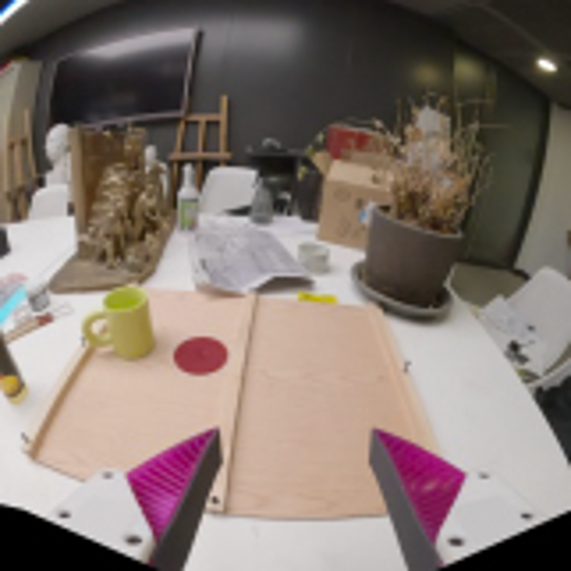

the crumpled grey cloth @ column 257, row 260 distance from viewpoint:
80.9 centimetres
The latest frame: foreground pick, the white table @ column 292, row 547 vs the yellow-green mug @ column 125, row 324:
the white table
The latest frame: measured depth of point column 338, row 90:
222.8 centimetres
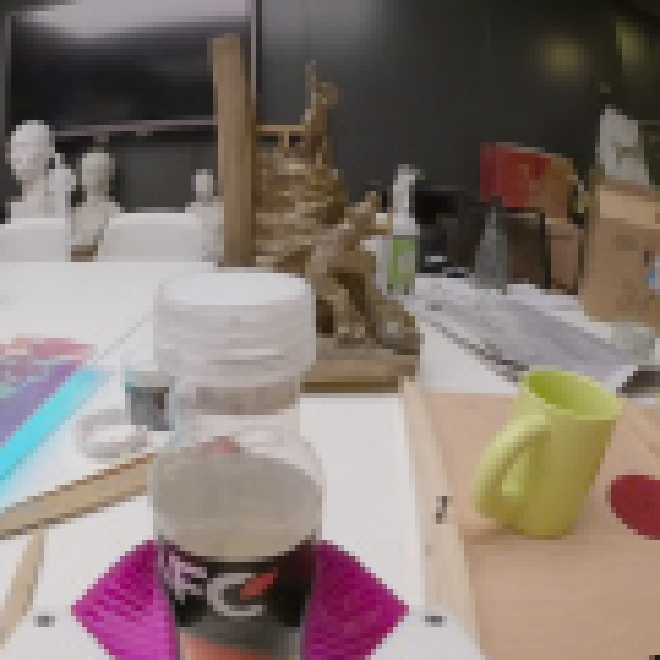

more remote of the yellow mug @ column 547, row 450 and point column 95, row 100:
point column 95, row 100
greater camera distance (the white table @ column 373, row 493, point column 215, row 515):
the white table @ column 373, row 493
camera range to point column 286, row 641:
11.4 centimetres
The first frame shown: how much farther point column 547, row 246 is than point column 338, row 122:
47.2 centimetres
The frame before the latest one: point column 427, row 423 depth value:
38.0 centimetres
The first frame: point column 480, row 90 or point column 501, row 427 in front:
point column 501, row 427
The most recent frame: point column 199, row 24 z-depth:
205.2 centimetres
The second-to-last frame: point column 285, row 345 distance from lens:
53.5 centimetres
